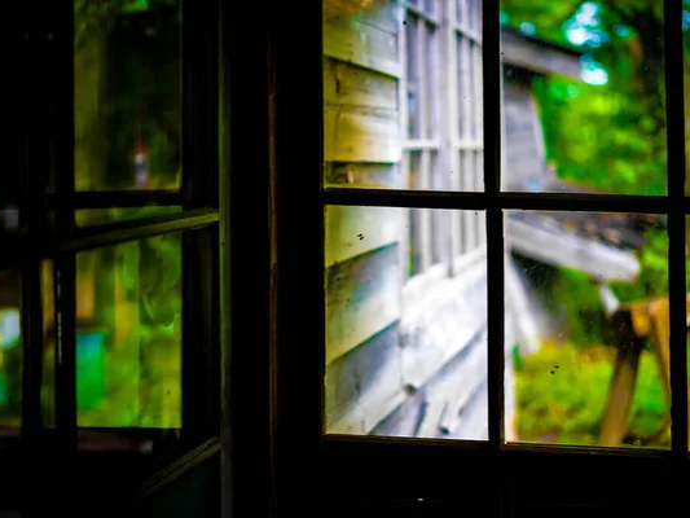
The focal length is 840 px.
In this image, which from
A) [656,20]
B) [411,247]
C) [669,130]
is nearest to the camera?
[669,130]

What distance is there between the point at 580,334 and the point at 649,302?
0.26m

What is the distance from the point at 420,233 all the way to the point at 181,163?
1.80 metres

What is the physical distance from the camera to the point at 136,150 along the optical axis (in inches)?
63.4

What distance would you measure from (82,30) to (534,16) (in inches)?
46.3

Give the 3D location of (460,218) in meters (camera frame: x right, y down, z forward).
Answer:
(0.49, -0.17, 3.55)

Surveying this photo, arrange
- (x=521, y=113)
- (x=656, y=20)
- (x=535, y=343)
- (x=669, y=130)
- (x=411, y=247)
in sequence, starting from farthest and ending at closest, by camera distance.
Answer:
(x=411, y=247)
(x=535, y=343)
(x=521, y=113)
(x=656, y=20)
(x=669, y=130)

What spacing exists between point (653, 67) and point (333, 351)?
32.3 inches

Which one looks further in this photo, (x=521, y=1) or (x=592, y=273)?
(x=592, y=273)

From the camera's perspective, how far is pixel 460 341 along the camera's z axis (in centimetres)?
264

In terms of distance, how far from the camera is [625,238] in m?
2.20

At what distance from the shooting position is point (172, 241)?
1392 millimetres

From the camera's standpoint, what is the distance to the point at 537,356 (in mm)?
2396

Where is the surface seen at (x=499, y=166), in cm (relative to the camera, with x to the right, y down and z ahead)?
(26, -16, 142)

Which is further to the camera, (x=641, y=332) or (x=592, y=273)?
(x=592, y=273)

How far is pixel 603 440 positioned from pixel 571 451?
2.21 ft

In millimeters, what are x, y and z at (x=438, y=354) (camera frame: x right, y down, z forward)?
(309, 315, 2780)

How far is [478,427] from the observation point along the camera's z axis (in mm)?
1821

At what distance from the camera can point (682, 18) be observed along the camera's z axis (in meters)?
1.37

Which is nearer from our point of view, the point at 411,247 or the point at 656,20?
the point at 656,20

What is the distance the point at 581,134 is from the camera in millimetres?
3008

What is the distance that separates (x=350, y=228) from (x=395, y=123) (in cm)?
44

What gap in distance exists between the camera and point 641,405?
2.19 m
